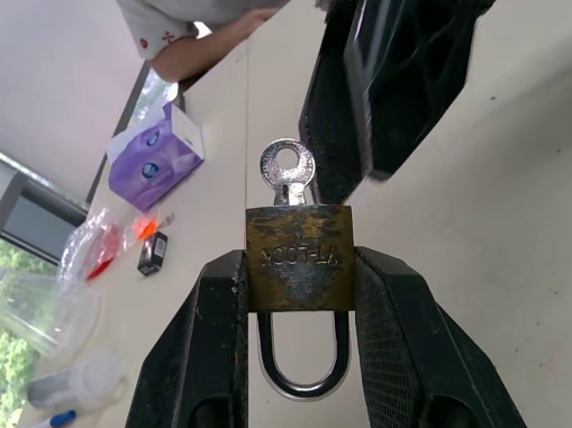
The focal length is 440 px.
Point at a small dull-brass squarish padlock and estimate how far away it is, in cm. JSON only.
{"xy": [300, 246], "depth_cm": 9.8}
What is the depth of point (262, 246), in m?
0.098
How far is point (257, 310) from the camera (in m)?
0.096
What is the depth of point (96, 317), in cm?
51.5
